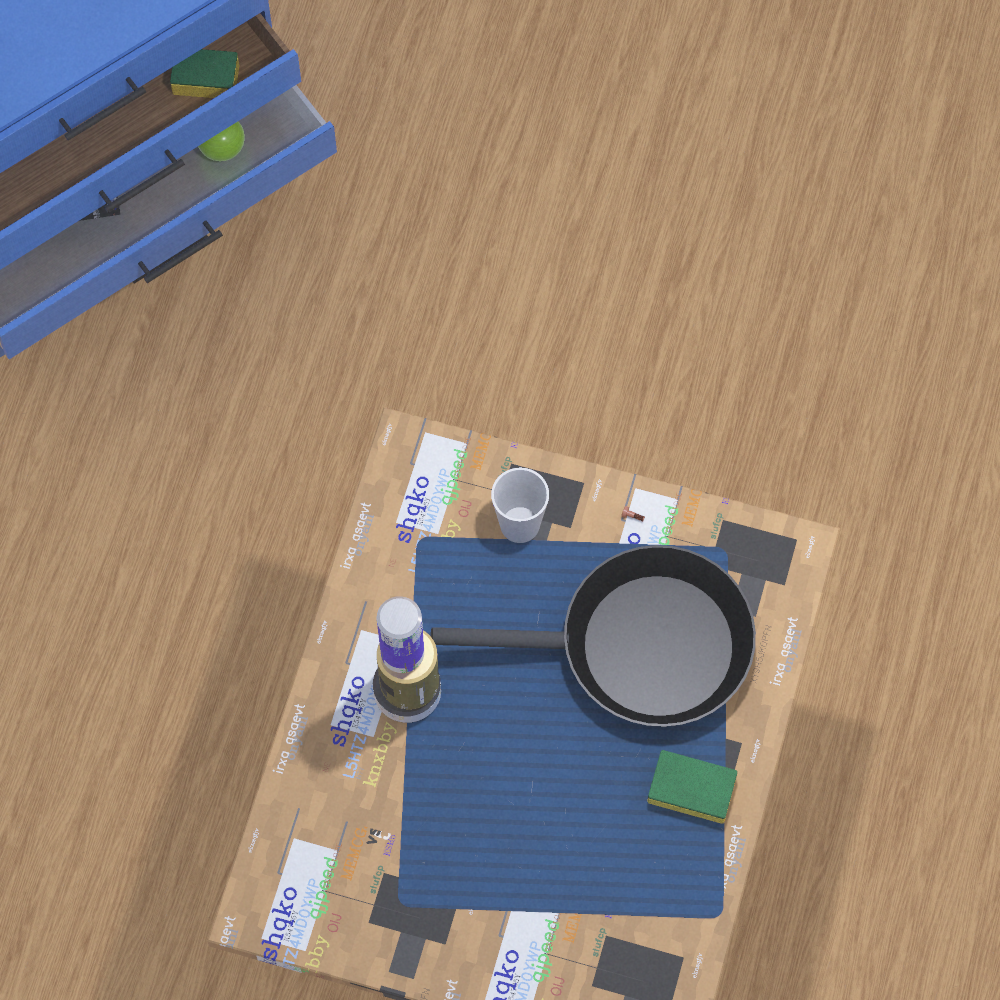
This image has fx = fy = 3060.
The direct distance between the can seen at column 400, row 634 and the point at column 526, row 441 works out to 4.2 ft.
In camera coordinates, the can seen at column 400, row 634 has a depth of 11.8 ft.
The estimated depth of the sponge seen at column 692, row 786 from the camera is 12.4 ft.
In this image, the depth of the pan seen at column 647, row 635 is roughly 12.7 ft.
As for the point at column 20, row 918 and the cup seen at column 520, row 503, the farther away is the point at column 20, row 918.
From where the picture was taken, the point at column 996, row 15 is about 16.8 ft away.
